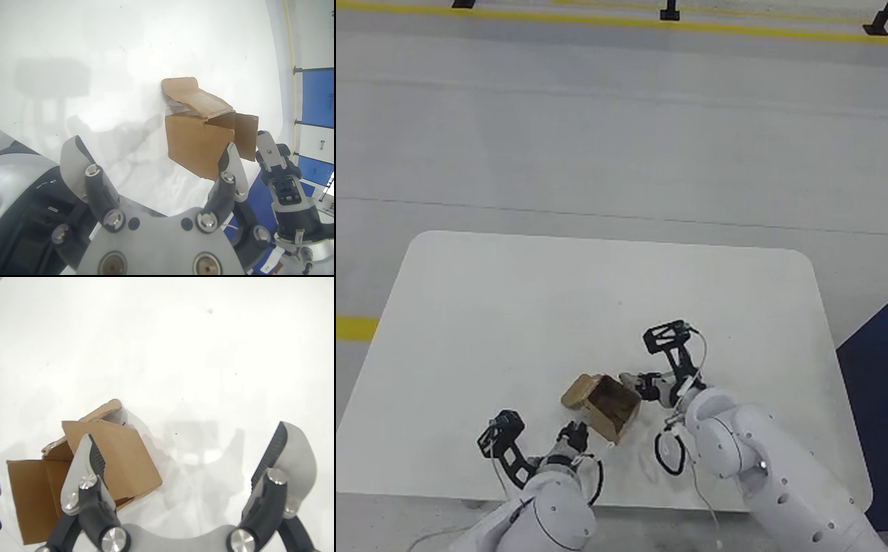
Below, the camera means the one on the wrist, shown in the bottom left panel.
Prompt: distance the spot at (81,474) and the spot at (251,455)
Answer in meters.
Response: 0.184 meters

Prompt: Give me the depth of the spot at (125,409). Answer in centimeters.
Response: 25.2 centimeters

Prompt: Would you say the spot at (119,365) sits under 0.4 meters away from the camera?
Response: yes

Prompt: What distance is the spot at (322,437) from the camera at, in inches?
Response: 7.4 inches

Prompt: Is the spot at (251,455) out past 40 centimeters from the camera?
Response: no

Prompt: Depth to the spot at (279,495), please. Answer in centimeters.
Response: 6.7 centimeters

